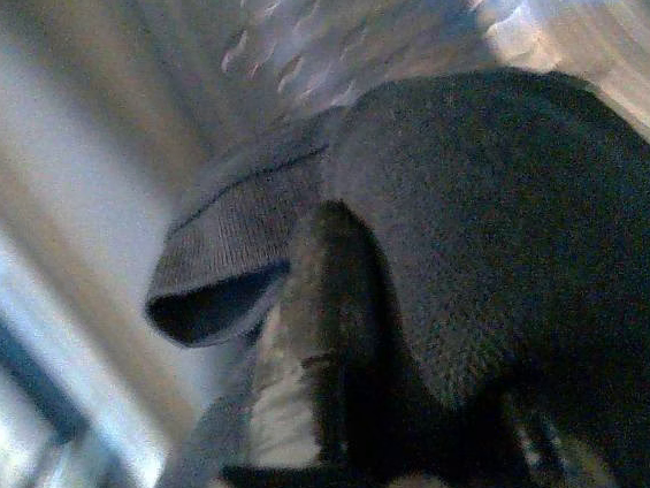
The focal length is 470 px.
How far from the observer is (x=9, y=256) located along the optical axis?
0.144 meters

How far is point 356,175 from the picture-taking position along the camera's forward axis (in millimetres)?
82

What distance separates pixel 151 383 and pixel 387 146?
0.421 feet

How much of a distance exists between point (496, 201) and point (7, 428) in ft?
0.513

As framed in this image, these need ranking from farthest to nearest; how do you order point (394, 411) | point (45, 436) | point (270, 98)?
point (270, 98) → point (45, 436) → point (394, 411)

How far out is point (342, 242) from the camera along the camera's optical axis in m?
0.068

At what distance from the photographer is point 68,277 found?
0.502 ft

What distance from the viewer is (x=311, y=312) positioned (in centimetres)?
6.2

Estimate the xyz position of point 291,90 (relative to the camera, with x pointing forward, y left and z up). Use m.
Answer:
(0.328, 0.024, 0.111)

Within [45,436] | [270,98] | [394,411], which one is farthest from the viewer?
[270,98]

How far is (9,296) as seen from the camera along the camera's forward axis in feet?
0.469

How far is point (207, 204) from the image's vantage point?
0.119 metres

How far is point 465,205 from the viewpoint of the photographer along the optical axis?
6.2 cm

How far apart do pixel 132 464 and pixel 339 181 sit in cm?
12.9

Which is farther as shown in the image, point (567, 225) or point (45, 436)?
point (45, 436)

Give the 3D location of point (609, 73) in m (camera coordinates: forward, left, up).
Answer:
(0.418, -0.256, 0.154)

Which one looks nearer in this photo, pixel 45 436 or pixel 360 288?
pixel 360 288

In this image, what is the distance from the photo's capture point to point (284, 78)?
0.323 meters

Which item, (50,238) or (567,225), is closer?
(567,225)

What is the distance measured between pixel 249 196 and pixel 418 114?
52mm

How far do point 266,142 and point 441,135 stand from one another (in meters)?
0.061

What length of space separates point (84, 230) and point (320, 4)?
0.255 m

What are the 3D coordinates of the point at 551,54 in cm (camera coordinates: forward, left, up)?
(41.9, -20.6, 17.2)
